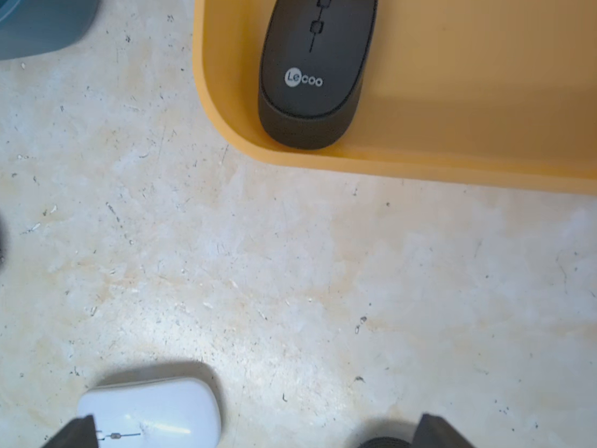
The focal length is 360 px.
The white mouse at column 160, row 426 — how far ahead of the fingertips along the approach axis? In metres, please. Around 0.093 metres forward.
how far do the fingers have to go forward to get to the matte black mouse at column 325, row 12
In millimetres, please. It's 151 millimetres.
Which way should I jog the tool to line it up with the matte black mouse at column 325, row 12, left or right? It's right for the matte black mouse at column 325, row 12.
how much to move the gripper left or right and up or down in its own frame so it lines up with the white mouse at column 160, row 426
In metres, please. The sideways and vertical offset from the gripper's axis to the white mouse at column 160, row 426 is 0.067 metres to the left and 0.137 metres down.
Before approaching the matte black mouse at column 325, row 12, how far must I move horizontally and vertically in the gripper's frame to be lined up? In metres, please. Move the gripper 0.033 metres to the right and 0.091 metres up.
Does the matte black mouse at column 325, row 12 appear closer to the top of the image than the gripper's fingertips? Yes.
